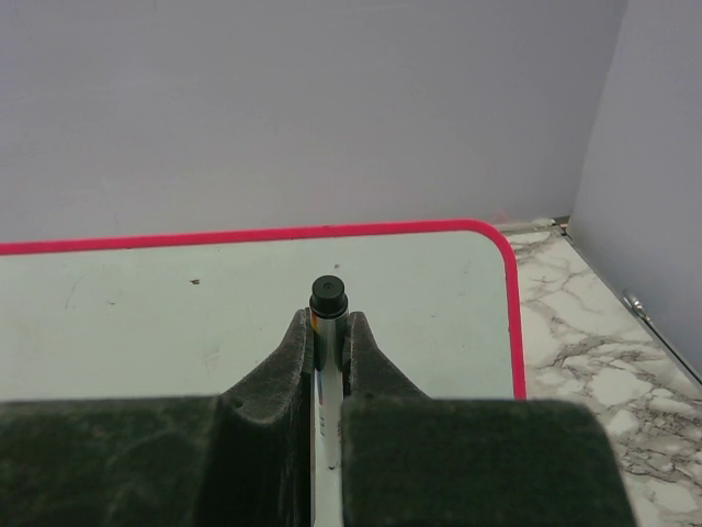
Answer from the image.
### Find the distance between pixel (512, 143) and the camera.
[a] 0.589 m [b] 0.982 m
a

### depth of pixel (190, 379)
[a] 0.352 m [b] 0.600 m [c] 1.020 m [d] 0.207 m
d

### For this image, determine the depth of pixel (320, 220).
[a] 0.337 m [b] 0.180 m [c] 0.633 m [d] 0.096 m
c

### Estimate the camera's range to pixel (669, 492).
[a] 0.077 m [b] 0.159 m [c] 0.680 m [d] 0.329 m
d

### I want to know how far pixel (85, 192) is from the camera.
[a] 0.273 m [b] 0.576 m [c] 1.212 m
b

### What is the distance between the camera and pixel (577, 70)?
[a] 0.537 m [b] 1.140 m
a

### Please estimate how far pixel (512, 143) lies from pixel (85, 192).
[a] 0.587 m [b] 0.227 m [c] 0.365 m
a

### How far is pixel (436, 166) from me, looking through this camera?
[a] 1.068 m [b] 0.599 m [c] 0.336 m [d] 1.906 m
b

